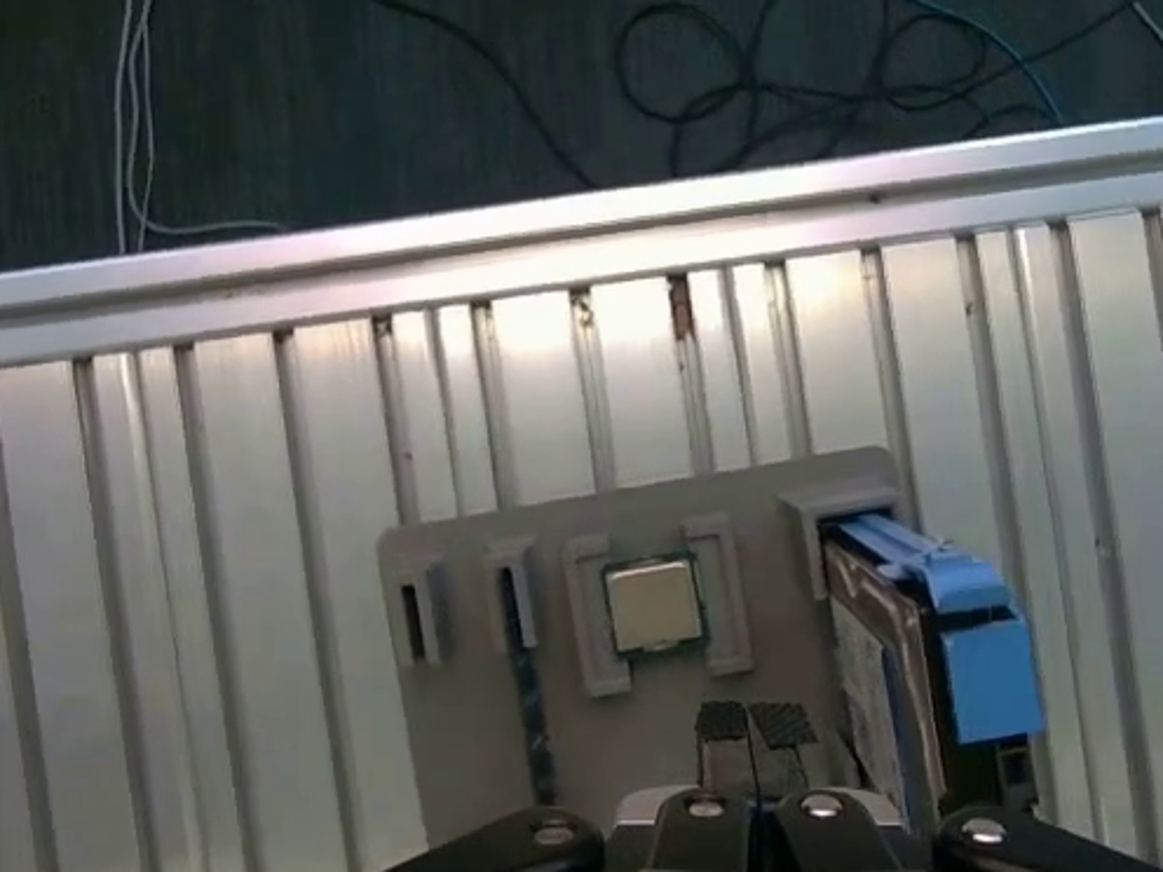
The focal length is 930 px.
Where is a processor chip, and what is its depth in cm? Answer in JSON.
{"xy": [650, 608], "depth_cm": 35.3}
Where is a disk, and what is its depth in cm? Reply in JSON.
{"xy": [925, 652], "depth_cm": 22.0}
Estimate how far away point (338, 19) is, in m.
1.21
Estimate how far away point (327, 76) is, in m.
1.21
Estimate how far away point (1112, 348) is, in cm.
38.3
